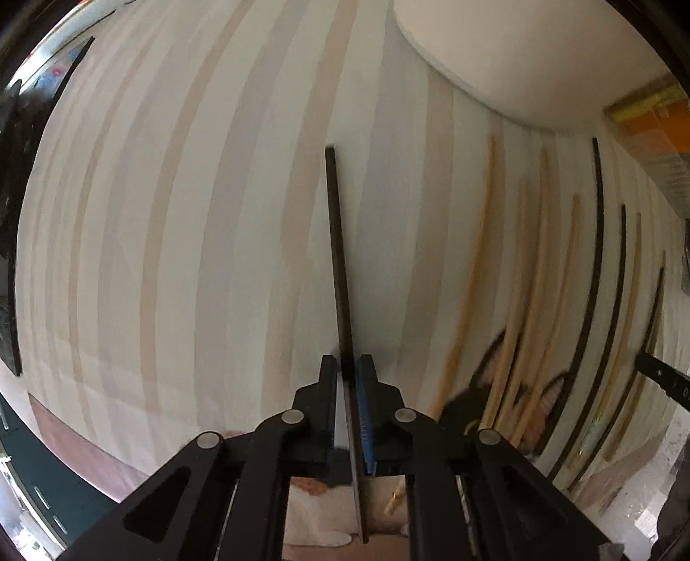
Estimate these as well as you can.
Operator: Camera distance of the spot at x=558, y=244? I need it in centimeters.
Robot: It's about 11.8 centimeters away.
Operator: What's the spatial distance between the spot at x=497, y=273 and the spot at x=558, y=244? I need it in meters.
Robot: Straight line: 0.049 meters.
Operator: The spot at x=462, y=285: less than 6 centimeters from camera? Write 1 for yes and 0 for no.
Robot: 0
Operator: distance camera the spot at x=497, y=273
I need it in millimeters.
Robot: Around 118 millimeters.
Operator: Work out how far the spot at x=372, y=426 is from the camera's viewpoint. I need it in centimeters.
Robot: Somewhere near 7.2 centimeters.
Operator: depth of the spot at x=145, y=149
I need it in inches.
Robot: Around 4.3 inches.
